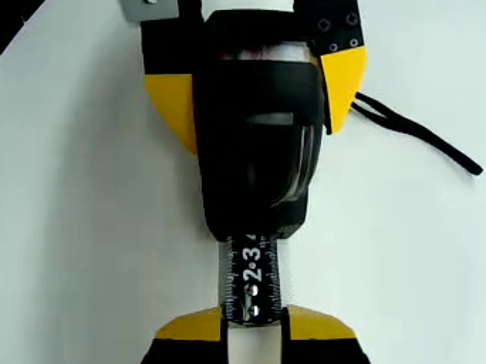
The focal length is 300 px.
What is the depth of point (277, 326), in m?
0.123
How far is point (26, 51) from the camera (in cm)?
21.4
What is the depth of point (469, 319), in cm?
12.3
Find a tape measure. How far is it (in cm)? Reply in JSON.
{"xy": [249, 260], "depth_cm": 12.1}
